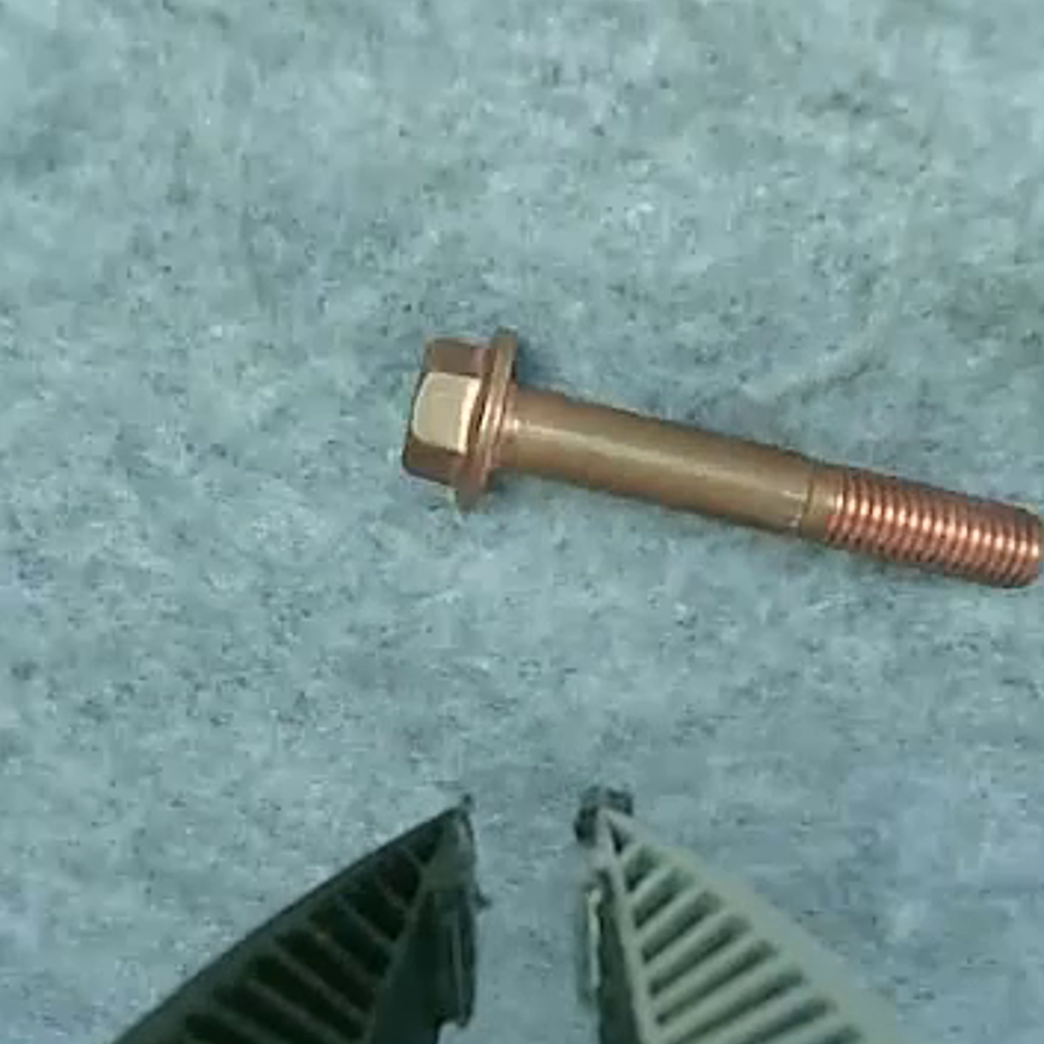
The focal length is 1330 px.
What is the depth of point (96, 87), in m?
0.14
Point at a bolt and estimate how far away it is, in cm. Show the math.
Position in the image: (711, 465)
Endpoints: (412, 408), (956, 491)
Span in the image = sqrt((956 - 412)**2 + (491 - 408)**2) = 550 px
Actual span ~ 6.6 cm
Distance = focal length * actual span / span in the image = 1330 * 6.6 / 550 = 16.0 cm
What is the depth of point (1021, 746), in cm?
18.1
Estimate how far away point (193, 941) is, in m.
0.22
